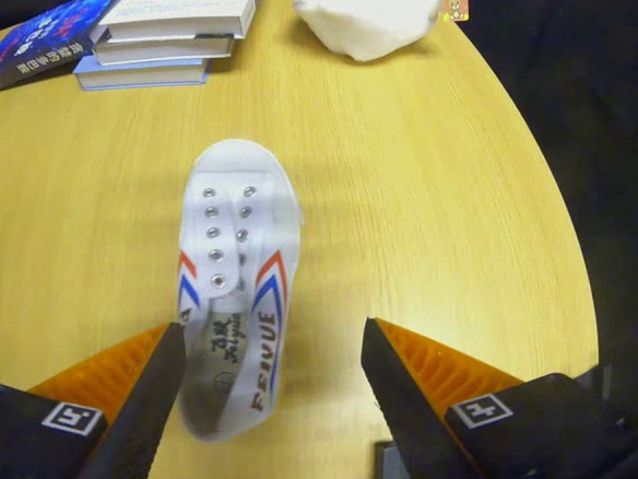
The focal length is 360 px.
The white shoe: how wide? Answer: around 7.0 centimeters
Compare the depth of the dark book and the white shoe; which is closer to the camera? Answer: the white shoe
